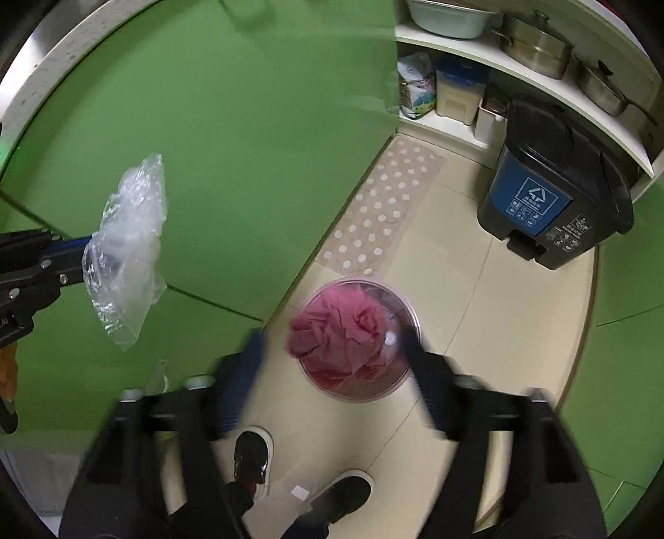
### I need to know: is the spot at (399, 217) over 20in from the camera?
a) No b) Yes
b)

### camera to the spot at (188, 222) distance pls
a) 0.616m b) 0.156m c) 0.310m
c)

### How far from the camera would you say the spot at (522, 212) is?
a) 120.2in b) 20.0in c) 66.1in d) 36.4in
b)

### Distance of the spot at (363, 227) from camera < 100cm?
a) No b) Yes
b)

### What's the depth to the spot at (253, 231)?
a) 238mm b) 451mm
b)

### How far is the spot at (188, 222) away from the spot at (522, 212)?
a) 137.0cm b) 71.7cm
b)

